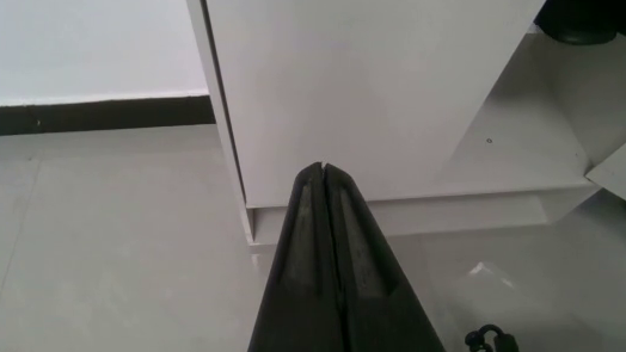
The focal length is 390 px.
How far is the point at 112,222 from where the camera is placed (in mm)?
565

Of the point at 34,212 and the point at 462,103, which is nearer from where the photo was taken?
the point at 462,103

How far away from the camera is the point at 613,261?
59.6 cm

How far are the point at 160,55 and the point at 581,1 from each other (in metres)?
0.497

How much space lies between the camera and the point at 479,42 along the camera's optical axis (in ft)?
0.987

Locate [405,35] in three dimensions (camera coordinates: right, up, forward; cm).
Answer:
(6.5, 10.0, 28.7)

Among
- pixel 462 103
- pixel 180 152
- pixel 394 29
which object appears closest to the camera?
pixel 394 29

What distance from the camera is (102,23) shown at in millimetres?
509

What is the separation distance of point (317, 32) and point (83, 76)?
45.7 centimetres

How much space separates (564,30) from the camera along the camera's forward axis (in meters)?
0.349

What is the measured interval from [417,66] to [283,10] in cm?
11.6

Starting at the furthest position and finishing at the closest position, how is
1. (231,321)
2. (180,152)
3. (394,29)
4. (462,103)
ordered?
(180,152) > (231,321) > (462,103) > (394,29)

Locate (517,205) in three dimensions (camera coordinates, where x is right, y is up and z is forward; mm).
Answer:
(309, -46, 607)

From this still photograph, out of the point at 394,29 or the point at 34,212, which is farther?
the point at 34,212

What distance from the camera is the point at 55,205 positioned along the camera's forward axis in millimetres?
572

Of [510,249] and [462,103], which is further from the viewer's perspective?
[510,249]

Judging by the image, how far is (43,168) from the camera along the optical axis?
0.603 meters

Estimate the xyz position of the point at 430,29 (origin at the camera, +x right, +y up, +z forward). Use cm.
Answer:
(8.2, 10.3, 28.5)

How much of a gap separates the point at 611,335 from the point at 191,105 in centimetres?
69.5

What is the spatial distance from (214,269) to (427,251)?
311 mm

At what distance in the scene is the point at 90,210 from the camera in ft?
1.876

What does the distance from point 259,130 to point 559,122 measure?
42.0 cm

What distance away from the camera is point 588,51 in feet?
1.638
